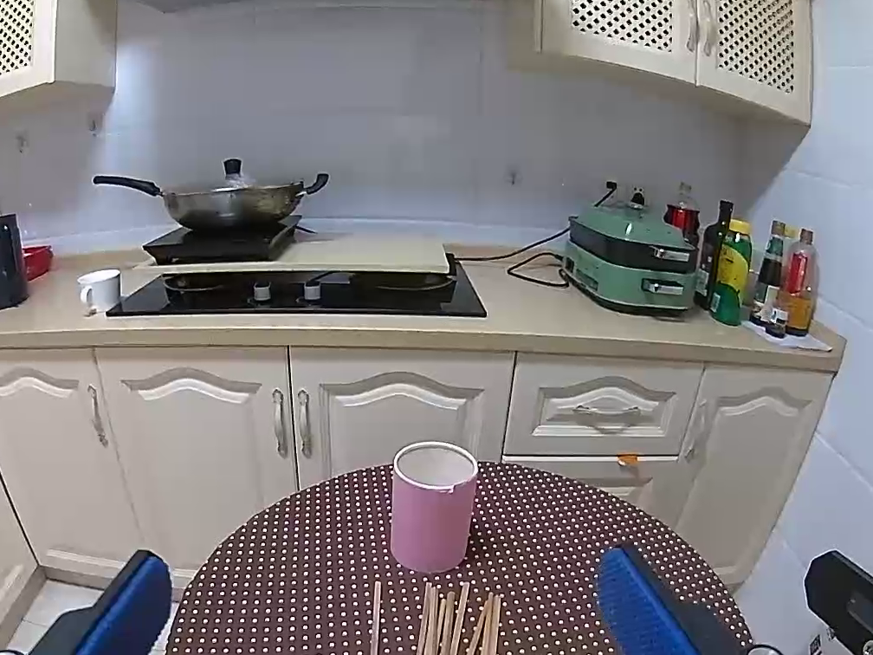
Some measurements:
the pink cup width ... 75mm
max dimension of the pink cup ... 130mm
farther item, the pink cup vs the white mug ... The white mug
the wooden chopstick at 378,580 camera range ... 498mm
